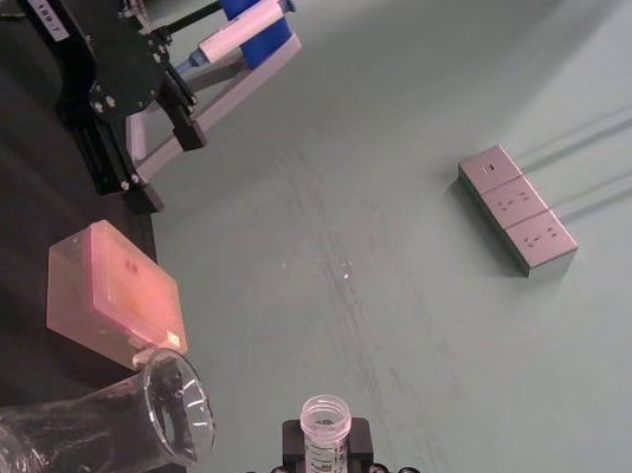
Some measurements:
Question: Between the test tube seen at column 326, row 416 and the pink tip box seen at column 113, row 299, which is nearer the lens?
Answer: the test tube

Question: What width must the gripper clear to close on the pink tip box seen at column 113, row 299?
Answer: approx. 11.8 cm

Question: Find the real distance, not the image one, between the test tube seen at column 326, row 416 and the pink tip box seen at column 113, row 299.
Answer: approx. 24.8 cm

